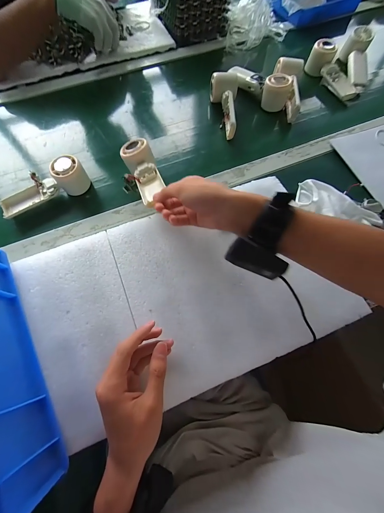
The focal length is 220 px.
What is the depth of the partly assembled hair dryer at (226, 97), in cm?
50.7
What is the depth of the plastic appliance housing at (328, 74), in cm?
55.8
